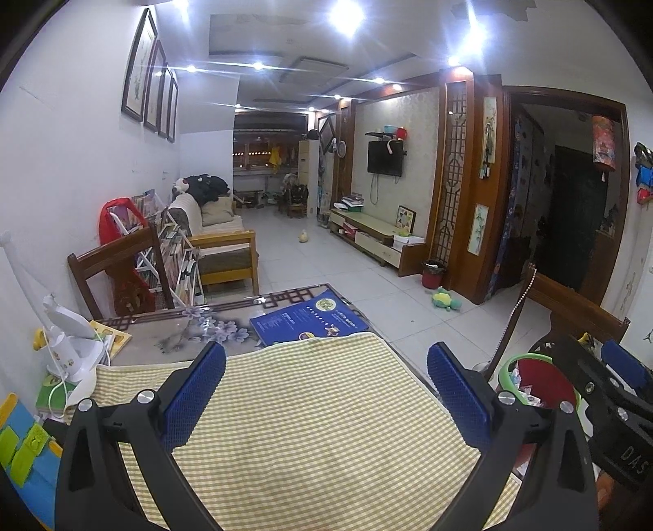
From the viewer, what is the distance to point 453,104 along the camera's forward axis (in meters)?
1.866

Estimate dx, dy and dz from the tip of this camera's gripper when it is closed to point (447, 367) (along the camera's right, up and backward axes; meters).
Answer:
(0.050, -0.003, 0.040)

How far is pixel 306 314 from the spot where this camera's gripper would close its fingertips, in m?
0.534

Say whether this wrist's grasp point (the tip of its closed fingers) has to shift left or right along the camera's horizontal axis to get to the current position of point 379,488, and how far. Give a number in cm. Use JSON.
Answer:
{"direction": "right", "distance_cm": 7.7}

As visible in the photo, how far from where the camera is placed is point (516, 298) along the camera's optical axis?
7.519ft

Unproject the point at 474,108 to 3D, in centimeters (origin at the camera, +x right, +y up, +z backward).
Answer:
(136.7, 154.7, -164.0)

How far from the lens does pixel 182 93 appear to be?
2110 mm

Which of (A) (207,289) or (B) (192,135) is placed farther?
(B) (192,135)

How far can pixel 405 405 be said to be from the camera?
404 millimetres

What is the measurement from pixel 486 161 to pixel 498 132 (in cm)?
31.5

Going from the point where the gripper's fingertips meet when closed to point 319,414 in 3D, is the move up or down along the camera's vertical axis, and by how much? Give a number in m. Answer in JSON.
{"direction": "down", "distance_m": 0.206}

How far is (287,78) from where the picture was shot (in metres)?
2.724

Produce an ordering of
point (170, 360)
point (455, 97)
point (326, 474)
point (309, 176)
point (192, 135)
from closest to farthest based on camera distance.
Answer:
point (326, 474), point (170, 360), point (455, 97), point (192, 135), point (309, 176)

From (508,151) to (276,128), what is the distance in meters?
4.638

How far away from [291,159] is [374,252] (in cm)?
389.5

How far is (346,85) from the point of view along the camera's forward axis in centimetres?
296.9

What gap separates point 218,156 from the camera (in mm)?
3092

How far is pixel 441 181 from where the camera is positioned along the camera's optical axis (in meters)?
2.257

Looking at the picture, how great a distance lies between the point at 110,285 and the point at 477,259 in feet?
8.768

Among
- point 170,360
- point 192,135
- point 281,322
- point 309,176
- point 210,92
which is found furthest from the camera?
point 309,176

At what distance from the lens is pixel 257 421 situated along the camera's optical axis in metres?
0.365

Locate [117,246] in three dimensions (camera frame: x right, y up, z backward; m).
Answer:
(-0.748, 0.102, -0.662)

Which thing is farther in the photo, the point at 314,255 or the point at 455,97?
the point at 314,255

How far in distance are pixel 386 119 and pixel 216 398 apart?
140.56 inches

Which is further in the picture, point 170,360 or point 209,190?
point 209,190

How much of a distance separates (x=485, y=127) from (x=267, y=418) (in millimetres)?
2599

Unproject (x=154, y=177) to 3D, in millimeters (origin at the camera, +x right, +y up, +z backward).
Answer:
(-1439, 817, -1612)
